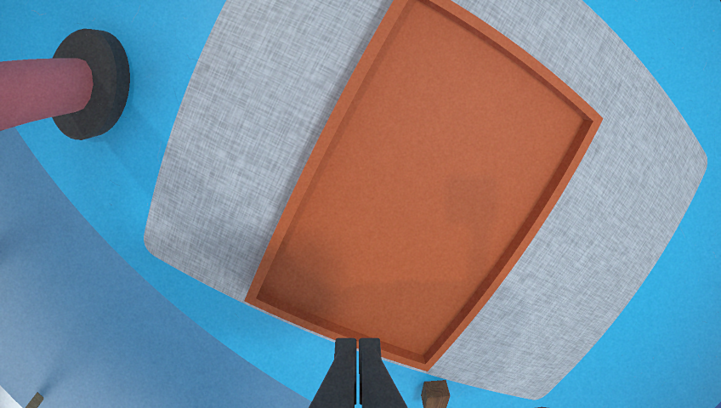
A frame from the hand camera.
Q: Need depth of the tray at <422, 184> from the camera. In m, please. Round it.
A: 0.23 m
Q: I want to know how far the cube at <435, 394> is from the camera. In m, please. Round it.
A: 0.28 m
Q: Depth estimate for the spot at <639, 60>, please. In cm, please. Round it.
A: 20 cm
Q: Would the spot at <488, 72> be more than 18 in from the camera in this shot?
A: No
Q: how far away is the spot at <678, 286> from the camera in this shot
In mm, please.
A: 280 mm
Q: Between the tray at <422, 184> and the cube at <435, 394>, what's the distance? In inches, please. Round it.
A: 8 in
